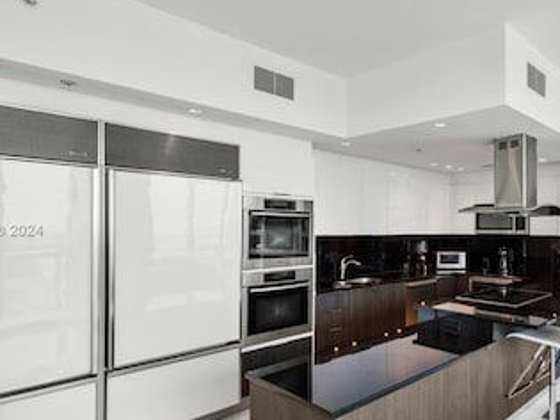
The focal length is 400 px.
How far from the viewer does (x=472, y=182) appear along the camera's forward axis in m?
5.30

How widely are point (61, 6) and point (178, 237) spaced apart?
1.44 m

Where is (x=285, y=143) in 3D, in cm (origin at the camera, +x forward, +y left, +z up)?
(364, -11, 57)

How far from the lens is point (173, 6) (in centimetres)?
271

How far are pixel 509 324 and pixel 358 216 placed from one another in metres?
2.35

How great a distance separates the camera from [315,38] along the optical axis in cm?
285

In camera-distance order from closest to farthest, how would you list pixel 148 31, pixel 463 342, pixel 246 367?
pixel 463 342
pixel 148 31
pixel 246 367

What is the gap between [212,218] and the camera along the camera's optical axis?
3247 millimetres

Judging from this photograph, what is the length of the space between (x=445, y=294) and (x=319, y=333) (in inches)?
84.6

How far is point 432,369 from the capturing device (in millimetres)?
1958

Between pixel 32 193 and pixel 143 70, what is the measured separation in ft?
3.01

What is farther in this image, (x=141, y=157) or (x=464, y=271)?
(x=464, y=271)

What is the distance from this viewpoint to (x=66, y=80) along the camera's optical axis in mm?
2673

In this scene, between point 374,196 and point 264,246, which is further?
point 374,196

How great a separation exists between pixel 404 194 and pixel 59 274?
371cm

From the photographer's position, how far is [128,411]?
114 inches

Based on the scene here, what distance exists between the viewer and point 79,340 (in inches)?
110

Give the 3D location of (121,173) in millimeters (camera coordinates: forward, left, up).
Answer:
(2935, 924, 217)

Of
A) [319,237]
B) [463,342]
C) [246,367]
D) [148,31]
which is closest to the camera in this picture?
[463,342]

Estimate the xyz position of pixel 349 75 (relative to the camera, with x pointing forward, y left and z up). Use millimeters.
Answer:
(3433, -630, 1126)

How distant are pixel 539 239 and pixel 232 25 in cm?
454

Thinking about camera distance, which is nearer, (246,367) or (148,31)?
(148,31)

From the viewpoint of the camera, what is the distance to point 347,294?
4.30 meters
